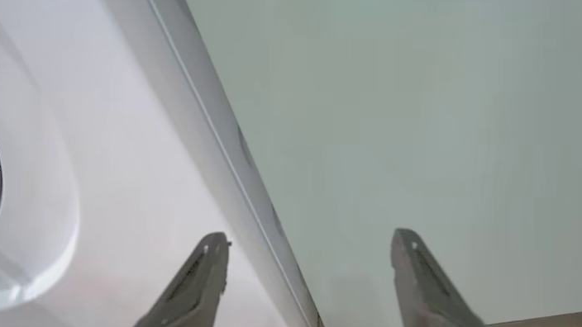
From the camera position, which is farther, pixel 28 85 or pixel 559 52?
pixel 28 85

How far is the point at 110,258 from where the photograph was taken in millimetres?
352

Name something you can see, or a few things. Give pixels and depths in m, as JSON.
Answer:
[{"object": "big white front-loading washing machine", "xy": [107, 169], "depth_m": 0.289}, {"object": "pale green cabinet panel", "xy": [480, 86], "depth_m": 0.242}]

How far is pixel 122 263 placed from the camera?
0.356 metres

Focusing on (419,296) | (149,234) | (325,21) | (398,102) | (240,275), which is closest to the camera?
(419,296)

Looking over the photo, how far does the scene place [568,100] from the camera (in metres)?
0.246

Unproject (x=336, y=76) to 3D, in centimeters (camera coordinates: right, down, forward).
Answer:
(2.8, -5.1, 24.2)

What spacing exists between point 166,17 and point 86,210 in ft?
0.548

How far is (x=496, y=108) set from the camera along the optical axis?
251mm

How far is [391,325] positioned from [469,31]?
0.308 meters

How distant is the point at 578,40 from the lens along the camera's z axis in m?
0.223

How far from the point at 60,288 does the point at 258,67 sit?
303 millimetres

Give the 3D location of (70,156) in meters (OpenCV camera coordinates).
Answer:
(-0.151, -0.004, 0.282)

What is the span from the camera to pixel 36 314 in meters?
0.417

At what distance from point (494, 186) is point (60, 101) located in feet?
0.984

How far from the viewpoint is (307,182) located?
0.294 meters

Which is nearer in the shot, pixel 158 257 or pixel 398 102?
pixel 398 102

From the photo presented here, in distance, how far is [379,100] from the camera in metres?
0.251
